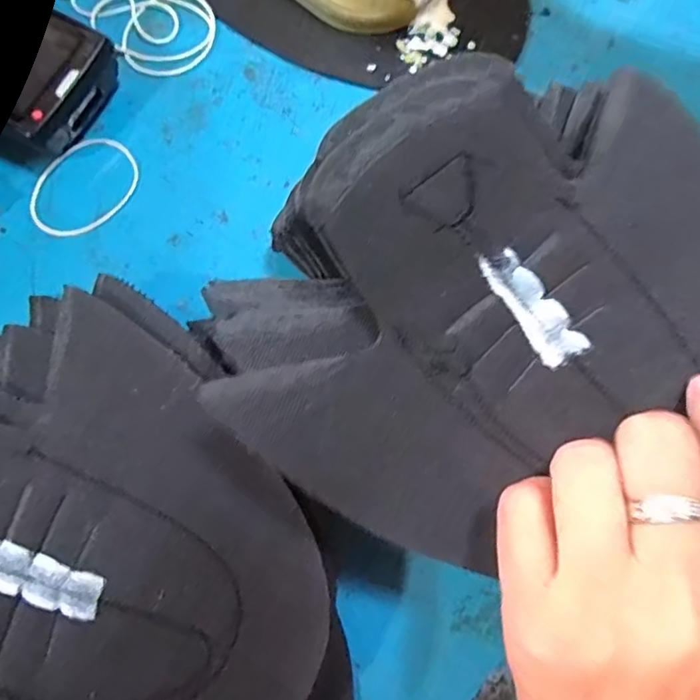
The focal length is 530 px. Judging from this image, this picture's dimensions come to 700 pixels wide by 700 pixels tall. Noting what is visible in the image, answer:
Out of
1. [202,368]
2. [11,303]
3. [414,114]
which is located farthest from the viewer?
[11,303]

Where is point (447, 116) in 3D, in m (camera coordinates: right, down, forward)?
(0.033, -0.080, 0.182)

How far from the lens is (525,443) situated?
0.591 feet

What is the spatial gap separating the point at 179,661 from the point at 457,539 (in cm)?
10.6

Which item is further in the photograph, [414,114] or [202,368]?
[202,368]

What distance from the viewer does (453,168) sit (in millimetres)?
180

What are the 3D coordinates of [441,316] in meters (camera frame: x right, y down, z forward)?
(0.030, -0.011, 0.178)

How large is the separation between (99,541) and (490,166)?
0.192 metres

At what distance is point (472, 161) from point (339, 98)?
0.142m

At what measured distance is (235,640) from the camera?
18.9 cm

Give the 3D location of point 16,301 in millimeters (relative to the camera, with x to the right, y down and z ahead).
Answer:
(-160, -23, 256)

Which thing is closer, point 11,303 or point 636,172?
point 636,172

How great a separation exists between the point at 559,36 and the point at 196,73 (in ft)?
0.690

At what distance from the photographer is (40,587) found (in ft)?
0.615

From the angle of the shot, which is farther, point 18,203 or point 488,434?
point 18,203

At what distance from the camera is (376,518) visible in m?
0.170

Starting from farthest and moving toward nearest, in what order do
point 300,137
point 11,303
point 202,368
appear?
1. point 300,137
2. point 11,303
3. point 202,368

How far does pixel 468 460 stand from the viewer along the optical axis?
0.581 feet

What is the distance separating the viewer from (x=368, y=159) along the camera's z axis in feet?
0.554

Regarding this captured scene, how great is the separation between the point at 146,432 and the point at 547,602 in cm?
14.6

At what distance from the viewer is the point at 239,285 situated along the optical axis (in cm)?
19.9

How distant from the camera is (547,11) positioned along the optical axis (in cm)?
31.7

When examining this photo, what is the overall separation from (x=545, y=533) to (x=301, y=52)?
0.282 meters
